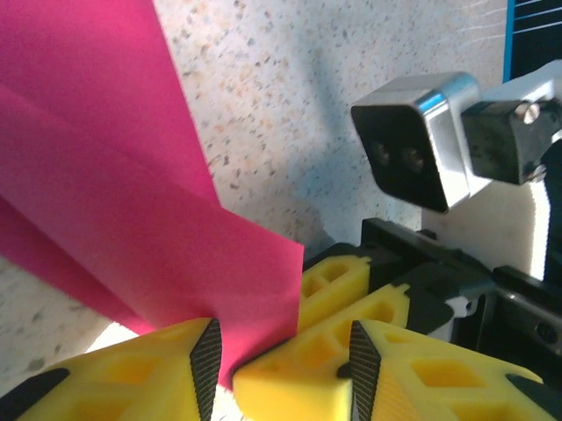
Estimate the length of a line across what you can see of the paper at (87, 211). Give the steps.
Actual size: about 6.1 cm
Opposite edges: (11, 258), (198, 143)
Size in pixels = sqrt((198 - 11)^2 + (258 - 143)^2) = 220 px
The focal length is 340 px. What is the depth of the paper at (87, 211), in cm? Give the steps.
Distance = focal length * actual size / size in pixels = 340 * 6.1 / 220 = 9.4 cm
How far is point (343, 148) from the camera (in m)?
0.181
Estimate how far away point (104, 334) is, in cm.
9.8
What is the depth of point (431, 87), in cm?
10.5
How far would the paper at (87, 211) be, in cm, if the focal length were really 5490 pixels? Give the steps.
Distance = focal length * actual size / size in pixels = 5490 * 6.1 / 220 = 152.2 cm
